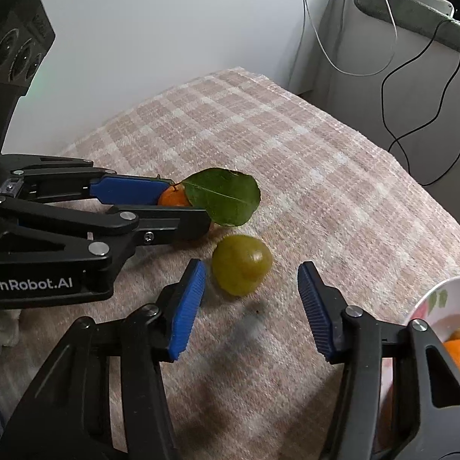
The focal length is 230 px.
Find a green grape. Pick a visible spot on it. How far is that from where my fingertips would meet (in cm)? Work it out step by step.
Where the fingertips would meet: at (250, 271), depth ≈ 12.9 cm
Green grape: at (242, 260), depth ≈ 11.4 cm
Forward = object depth - fingertip depth = 11.4 - 12.9 = -1.5 cm
Right of the fingertips ≈ -0.4 cm
Down from the fingertips ≈ -1.0 cm
Straight-line distance = √(forward² + right² + down²) = √((-1.5)² + (-0.4)² + (-1.0)²) = 1.8 cm
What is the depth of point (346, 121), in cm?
49.3
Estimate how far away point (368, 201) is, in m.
0.175
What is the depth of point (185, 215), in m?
0.113
